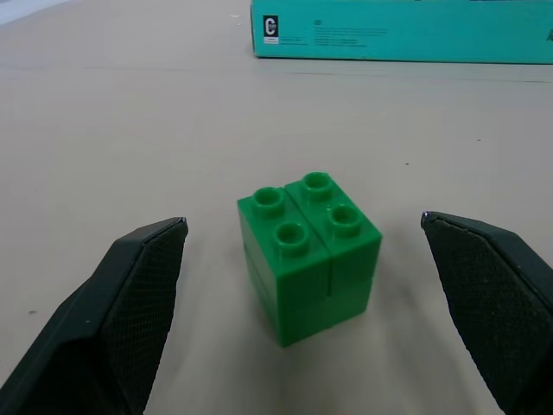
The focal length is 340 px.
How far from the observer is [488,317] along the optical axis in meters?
0.070

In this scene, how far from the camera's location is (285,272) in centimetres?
8.7

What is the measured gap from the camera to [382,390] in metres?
0.097

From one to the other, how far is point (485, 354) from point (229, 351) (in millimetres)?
69

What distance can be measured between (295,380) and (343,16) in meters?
0.249

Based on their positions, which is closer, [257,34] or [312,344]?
[312,344]

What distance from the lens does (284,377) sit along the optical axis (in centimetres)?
10.0

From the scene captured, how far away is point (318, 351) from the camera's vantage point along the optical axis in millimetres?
105

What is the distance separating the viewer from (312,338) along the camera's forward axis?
10.8 cm

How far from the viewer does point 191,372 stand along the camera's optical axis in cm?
10.0

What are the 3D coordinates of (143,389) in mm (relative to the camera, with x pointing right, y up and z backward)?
(-27, -37, -68)

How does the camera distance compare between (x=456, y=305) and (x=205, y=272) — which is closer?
(x=456, y=305)

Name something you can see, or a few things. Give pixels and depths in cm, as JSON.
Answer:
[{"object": "green cube", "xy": [308, 255], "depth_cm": 9.0}]

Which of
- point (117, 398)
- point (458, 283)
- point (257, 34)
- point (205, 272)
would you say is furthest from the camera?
point (257, 34)

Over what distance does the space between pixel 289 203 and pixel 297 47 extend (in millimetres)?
207

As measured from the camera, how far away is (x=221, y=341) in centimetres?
10.7

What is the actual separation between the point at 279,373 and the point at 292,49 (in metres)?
0.245

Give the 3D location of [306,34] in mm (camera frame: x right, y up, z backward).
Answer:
(23, 135, -261)
